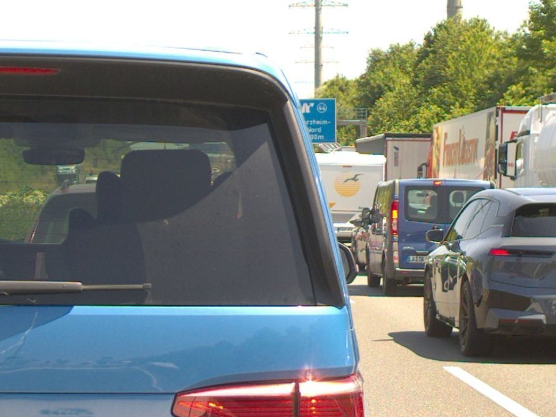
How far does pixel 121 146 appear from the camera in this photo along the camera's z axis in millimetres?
4198

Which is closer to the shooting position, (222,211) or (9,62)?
(222,211)

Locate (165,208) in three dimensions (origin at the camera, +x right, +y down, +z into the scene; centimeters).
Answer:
(-25, 0, 429)

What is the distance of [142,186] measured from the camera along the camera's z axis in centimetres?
409

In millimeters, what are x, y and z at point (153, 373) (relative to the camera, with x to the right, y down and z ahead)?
(-260, 343, 4117)

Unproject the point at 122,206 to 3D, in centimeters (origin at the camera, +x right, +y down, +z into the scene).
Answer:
(-33, 0, 418)

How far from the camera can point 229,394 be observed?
411cm

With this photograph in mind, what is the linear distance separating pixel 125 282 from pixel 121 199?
0.27 m

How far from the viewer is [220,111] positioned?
415 cm

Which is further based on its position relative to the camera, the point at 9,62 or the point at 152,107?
the point at 9,62

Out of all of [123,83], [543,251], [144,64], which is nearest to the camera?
[123,83]

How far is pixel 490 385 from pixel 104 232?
12.6 metres

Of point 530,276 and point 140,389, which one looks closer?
point 140,389

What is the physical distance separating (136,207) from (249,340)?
393mm

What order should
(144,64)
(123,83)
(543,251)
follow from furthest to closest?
(543,251)
(144,64)
(123,83)

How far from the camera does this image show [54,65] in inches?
163

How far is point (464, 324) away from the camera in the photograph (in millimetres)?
22321

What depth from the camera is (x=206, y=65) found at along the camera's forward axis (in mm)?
4496

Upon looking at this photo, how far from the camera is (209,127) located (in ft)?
13.8

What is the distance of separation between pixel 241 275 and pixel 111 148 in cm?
40

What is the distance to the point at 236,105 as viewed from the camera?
420cm

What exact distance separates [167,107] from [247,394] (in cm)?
63

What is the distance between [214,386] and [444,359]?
15.2 meters
